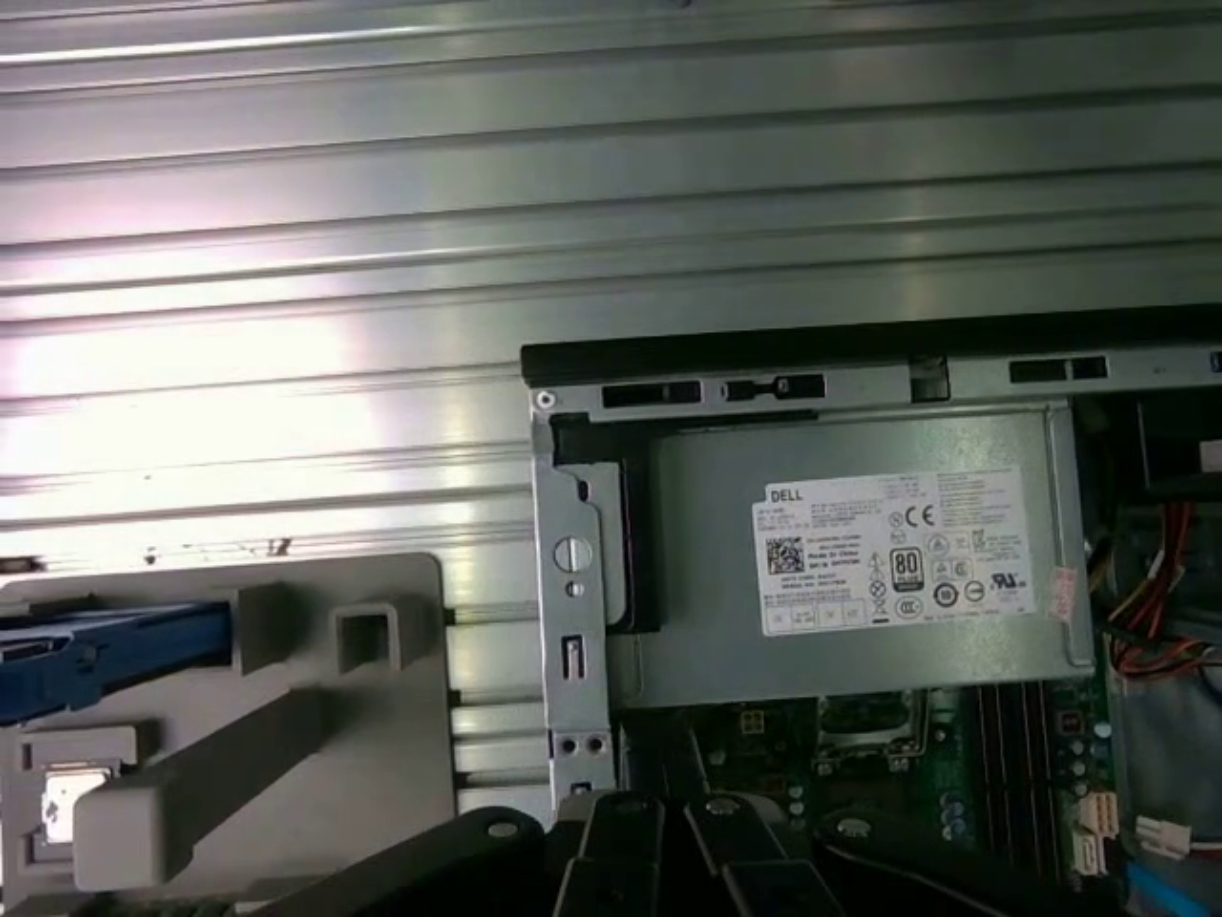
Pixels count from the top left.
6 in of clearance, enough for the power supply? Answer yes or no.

Yes.

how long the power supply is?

4.8 in.

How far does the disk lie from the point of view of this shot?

9.8 in.

